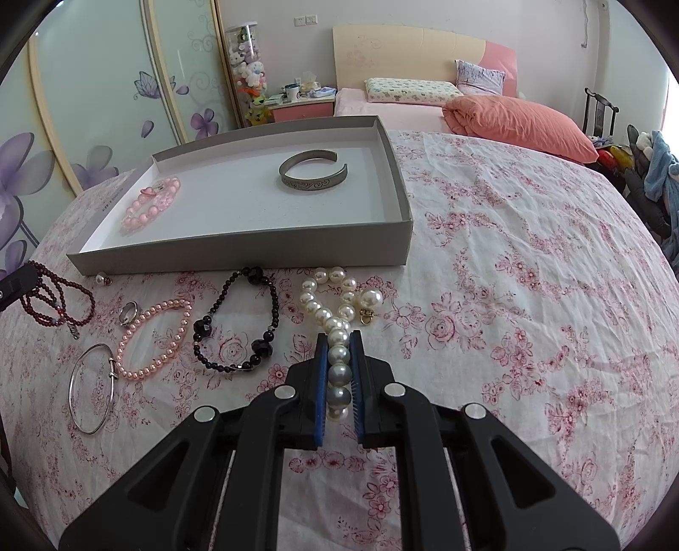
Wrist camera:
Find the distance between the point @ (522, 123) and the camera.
727 mm
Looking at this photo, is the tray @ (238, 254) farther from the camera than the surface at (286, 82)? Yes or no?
no
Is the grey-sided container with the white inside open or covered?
open
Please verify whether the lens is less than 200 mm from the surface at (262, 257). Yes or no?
yes
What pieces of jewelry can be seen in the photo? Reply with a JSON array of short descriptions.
["pink beaded bracelet", "dark metal open cuff bracelet", "dark red beaded strand", "silver bangle", "ring", "pink pearl bracelet", "black beaded bracelet", "white pearl strand", "small round silvery stud"]
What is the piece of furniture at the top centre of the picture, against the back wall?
a bed
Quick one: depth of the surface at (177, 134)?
1184 mm
